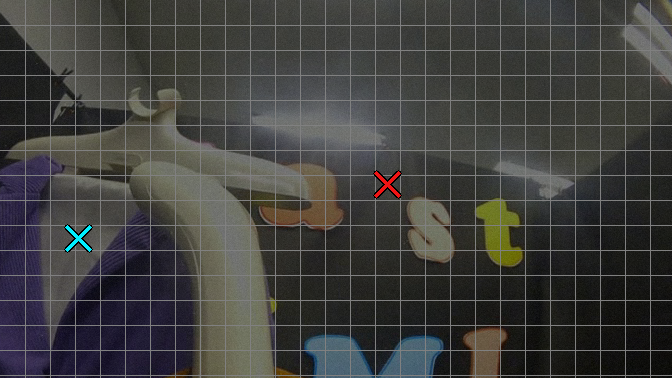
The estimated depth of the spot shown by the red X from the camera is 1061 millimeters.
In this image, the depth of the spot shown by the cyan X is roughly 248 millimeters.
